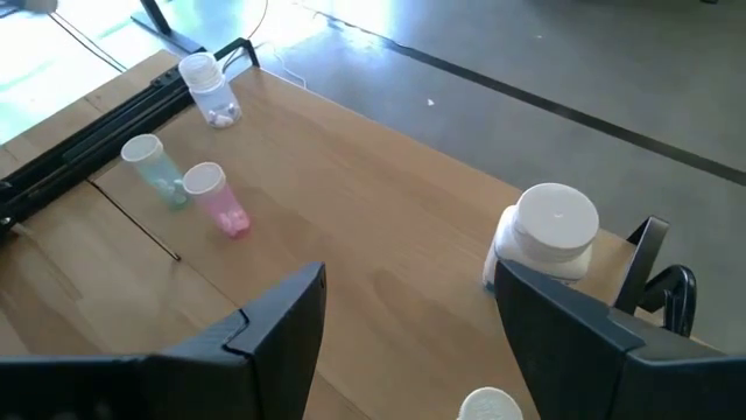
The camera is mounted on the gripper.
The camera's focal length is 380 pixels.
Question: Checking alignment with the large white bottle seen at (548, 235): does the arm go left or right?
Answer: right

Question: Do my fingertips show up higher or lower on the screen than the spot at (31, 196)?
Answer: lower

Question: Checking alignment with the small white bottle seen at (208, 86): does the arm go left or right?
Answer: left

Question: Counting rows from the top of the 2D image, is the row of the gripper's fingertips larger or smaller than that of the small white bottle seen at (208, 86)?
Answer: larger

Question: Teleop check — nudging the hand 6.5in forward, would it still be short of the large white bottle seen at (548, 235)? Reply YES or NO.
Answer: NO

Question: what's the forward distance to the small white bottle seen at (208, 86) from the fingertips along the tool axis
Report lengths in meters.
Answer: 0.244

